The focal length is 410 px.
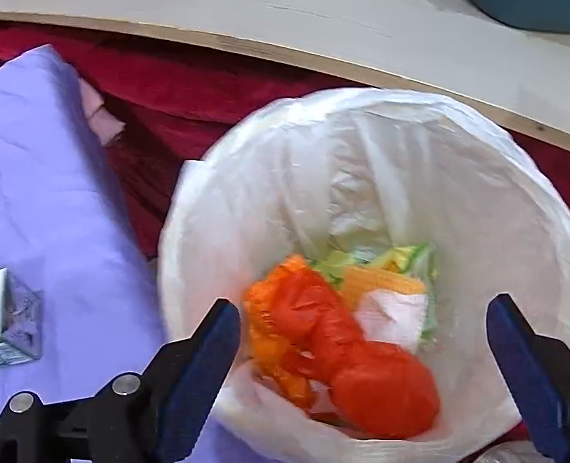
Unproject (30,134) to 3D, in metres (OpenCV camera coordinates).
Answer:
(-0.247, -0.082, 0.322)

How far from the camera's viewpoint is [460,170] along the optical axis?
0.285 metres

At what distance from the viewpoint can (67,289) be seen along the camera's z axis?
0.800 feet

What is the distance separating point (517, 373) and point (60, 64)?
530 mm

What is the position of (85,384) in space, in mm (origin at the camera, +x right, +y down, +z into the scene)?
(-123, 93, 211)

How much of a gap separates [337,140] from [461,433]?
218mm

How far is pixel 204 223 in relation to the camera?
0.254 metres

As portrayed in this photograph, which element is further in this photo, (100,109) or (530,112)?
(100,109)

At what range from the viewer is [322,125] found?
28.4cm

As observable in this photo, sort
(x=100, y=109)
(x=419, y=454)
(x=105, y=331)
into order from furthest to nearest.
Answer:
(x=100, y=109), (x=105, y=331), (x=419, y=454)

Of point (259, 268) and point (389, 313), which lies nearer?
point (389, 313)

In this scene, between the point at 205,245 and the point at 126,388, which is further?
the point at 205,245

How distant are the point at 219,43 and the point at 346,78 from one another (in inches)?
4.74

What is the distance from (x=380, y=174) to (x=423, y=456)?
22.5cm

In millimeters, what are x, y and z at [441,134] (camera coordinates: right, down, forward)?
(114, -71, 275)

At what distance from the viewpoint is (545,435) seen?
2.52 inches

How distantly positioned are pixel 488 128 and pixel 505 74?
0.085 metres

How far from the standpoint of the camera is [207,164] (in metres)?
0.255

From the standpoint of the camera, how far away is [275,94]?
0.419 meters

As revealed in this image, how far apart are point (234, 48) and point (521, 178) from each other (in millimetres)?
257

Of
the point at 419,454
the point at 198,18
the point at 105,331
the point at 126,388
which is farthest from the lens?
the point at 198,18

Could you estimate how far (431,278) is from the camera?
1.182 ft

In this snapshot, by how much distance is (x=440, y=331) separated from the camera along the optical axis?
347 mm
